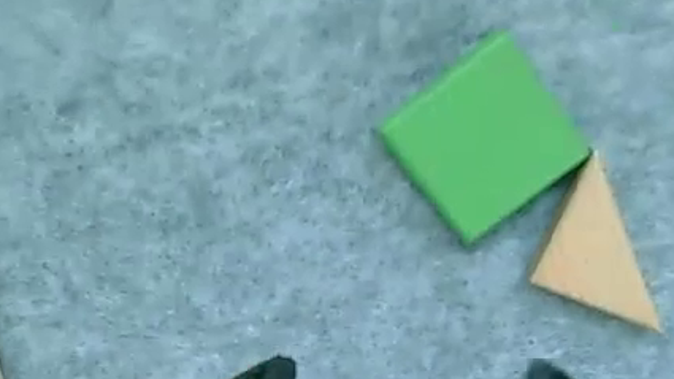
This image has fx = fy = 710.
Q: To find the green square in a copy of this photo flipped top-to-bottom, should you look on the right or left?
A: right
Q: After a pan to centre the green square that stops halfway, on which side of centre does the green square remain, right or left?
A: right
